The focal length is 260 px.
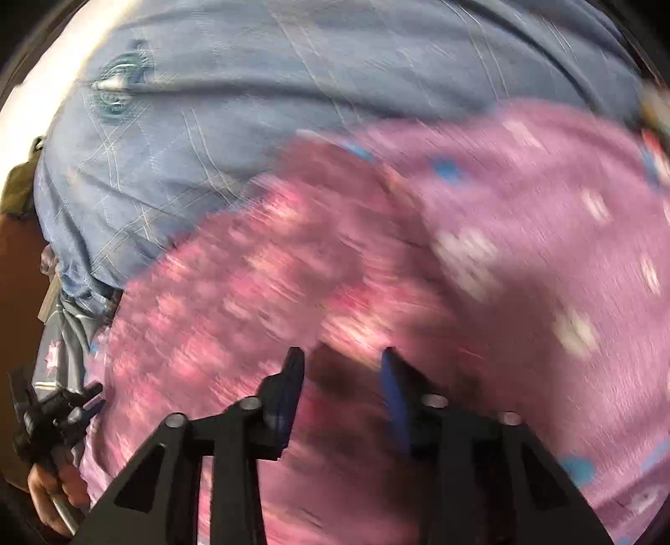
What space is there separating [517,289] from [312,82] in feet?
0.769

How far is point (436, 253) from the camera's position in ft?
0.467

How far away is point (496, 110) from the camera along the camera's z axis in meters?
0.154

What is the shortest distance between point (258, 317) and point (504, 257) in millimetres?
158

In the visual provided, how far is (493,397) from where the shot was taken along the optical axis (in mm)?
92

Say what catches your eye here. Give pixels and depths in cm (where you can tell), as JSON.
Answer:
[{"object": "bedsheet", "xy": [251, 84], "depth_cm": 18.6}, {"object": "pinker portion", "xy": [260, 285]}]

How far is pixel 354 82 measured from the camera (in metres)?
0.180

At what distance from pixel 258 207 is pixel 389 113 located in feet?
0.489

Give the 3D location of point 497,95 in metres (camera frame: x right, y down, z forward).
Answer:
(0.154, -0.184, 0.161)

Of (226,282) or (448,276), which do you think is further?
(226,282)

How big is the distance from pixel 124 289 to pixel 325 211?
1.368 feet

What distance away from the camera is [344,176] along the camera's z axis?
0.180 metres

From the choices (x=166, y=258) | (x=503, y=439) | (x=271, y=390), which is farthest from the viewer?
(x=166, y=258)

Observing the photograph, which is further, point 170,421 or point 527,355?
point 527,355

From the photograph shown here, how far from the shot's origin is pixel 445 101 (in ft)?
0.583

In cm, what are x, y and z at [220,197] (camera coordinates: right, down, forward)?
(-13.4, -9.9, 25.8)

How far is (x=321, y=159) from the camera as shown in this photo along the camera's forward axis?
0.184 meters

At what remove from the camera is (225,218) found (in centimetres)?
25.5
